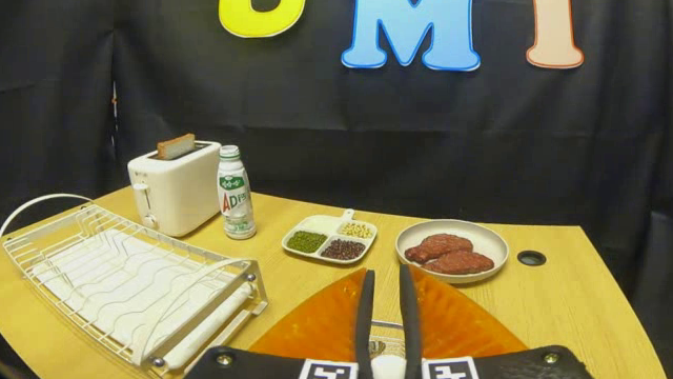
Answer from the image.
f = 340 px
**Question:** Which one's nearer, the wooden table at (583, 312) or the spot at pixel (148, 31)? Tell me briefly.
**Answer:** It looks like the wooden table at (583, 312) is nearer.

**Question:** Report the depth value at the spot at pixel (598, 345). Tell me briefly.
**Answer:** Approximately 30.5 centimeters.

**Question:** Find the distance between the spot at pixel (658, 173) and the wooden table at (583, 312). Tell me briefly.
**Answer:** About 56.1 centimeters, straight-line.

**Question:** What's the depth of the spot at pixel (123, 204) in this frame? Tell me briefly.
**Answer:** The spot at pixel (123, 204) sits about 74.6 centimeters away.

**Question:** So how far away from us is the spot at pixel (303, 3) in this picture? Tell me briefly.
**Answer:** Roughly 76.1 centimeters.

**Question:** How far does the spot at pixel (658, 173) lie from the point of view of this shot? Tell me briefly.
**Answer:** 59.0 centimeters or so.

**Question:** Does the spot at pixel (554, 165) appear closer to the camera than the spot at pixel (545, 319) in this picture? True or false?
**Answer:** False

